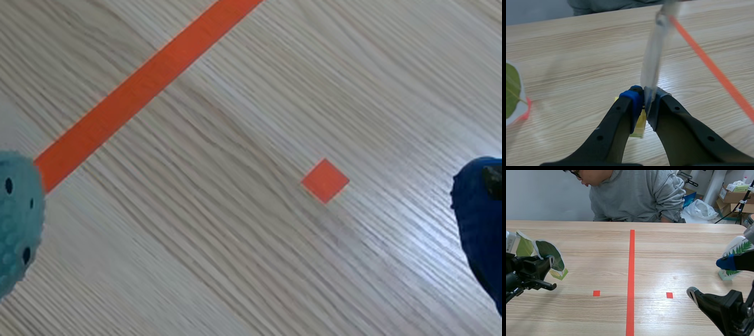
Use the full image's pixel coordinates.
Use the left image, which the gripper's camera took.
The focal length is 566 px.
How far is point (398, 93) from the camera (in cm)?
33.8
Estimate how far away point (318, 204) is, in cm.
31.1
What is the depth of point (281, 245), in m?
0.30
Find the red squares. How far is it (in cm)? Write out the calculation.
Location: (324, 182)
Opposite edges: (311, 169), (337, 194)
Span in pixels = √((337 - 311)² + (194 - 169)²) = 36 px
True span ≈ 2.0 cm
Distance from the camera = focal length × true span / span in pixels = 566 × 2.0 / 36 = 31.4 cm
